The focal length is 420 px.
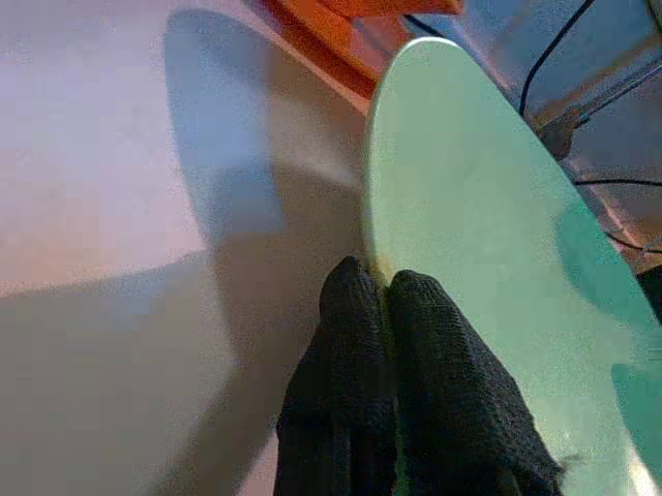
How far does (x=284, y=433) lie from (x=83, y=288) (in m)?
0.048

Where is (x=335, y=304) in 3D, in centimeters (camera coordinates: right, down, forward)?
(0.0, 1.0, 7.7)

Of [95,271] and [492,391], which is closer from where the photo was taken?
[492,391]

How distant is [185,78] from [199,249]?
63 mm

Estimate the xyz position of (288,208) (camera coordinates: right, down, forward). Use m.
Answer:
(-0.014, -0.013, 0.131)

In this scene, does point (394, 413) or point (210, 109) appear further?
point (210, 109)

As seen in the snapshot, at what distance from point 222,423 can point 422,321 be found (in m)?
0.045

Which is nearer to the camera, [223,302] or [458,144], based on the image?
[223,302]

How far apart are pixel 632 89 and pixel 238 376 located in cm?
66.2

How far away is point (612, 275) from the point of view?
0.221 m

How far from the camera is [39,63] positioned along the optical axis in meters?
0.096

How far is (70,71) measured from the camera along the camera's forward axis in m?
0.101

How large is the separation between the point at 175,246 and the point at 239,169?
37 mm

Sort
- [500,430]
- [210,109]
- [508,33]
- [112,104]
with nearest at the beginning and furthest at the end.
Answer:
[500,430] < [112,104] < [210,109] < [508,33]

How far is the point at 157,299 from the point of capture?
0.288 feet

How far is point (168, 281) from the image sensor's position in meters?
0.091

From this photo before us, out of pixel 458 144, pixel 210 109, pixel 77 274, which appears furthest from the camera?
pixel 458 144

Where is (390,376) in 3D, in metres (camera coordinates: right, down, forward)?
(0.009, 0.021, 0.067)

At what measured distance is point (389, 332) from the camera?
0.078 meters

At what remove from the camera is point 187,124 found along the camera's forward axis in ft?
0.393

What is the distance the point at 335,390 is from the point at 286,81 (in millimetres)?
148

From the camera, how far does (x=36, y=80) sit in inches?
3.69

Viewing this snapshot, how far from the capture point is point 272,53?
0.592 ft
